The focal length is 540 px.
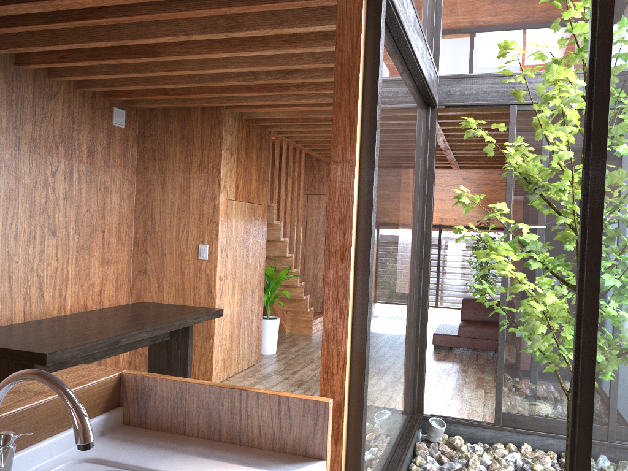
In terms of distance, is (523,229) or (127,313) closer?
(523,229)

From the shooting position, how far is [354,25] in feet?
6.58

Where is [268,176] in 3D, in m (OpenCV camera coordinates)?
(-0.54, -0.61, 5.41)

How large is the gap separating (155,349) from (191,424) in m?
2.86

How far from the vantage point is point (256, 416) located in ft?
4.19

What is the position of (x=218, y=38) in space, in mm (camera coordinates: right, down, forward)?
(-590, -1123, 3058)

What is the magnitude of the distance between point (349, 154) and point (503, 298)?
2292mm

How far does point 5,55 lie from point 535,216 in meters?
3.65

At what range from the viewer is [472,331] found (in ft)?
20.6

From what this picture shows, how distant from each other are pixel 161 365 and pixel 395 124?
98.0 inches

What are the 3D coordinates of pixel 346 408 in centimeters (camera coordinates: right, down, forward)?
(9, 64, 204)

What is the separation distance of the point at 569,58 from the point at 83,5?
89.7 inches

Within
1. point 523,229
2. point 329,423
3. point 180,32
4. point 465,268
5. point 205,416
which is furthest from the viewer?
point 465,268

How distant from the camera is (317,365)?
5.39m

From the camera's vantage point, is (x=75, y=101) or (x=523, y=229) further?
(x=75, y=101)

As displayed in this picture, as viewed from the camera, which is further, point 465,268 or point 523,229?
point 465,268

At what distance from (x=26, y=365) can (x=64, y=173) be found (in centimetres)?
177

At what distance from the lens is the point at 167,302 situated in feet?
15.2

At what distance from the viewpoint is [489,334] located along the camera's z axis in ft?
20.5

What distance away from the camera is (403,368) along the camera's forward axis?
3.47 meters

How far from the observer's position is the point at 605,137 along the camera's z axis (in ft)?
5.80

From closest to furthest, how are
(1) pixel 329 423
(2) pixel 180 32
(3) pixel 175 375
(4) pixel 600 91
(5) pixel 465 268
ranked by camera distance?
1. (1) pixel 329 423
2. (4) pixel 600 91
3. (2) pixel 180 32
4. (3) pixel 175 375
5. (5) pixel 465 268

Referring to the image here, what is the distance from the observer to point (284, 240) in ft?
19.3
